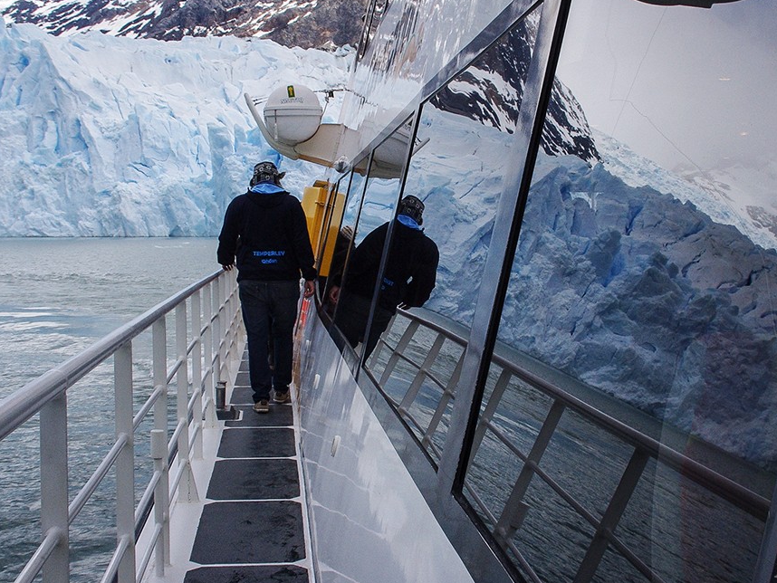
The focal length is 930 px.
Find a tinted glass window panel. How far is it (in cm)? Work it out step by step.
Pixel: (454, 226)
Opposite edges: (417, 434), (532, 13)
Apparent size = √((532 - 417)² + (434 - 13)²) = 436 px
Actual size ≈ 132.5 cm
Distance = focal length · actual size / apparent size = 930 · 132.5 / 436 = 282.6 cm
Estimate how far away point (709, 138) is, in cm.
164.1
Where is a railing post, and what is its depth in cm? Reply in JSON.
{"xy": [127, 482], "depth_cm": 302.9}
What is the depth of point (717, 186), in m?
1.61
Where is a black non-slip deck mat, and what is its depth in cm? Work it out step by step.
Pixel: (250, 533)
Opposite edges: (196, 537), (303, 529)
Apparent size = √((303 - 196)² + (537 - 529)²) = 107 px
Actual size ≈ 52.6 cm
Distance = focal length · actual size / apparent size = 930 · 52.6 / 107 = 457.2 cm
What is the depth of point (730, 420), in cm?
151.2
